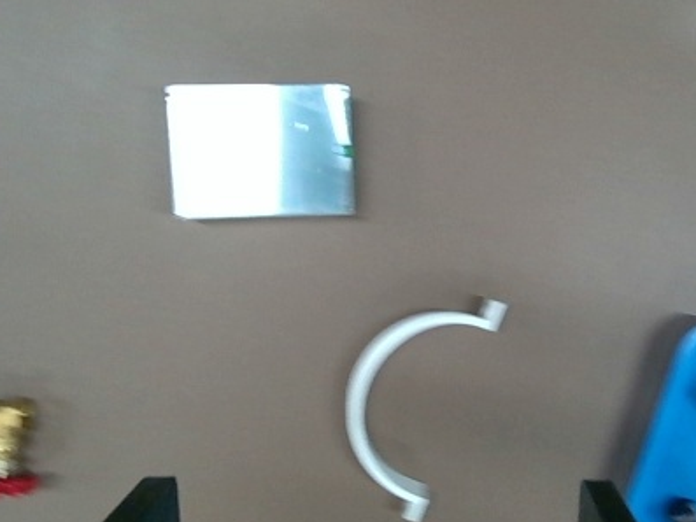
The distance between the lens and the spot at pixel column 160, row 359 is 57.6 centimetres.
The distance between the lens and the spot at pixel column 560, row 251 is 57.1 centimetres.
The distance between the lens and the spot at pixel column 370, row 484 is 58.8 centimetres.
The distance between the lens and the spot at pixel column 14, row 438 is 56.3 centimetres.
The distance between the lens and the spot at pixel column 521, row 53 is 55.5 centimetres.
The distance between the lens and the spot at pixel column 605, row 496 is 13.3 centimetres.
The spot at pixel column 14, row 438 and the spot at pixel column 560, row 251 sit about 46.8 centimetres from each other.
